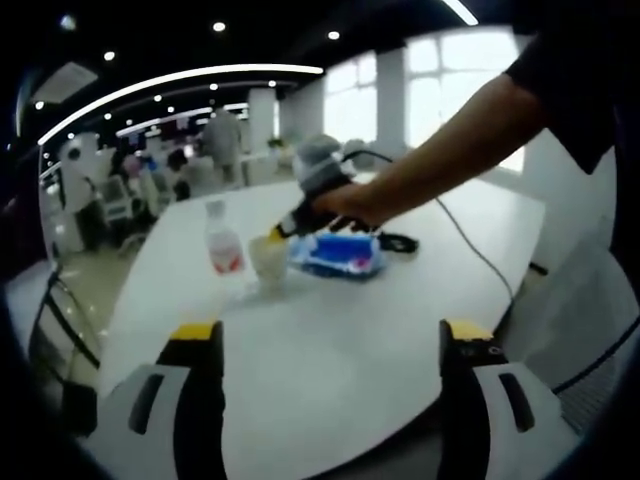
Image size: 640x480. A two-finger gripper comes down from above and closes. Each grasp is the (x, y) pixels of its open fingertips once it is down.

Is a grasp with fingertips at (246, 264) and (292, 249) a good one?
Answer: Yes

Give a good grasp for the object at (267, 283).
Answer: [[246, 255], [294, 256]]

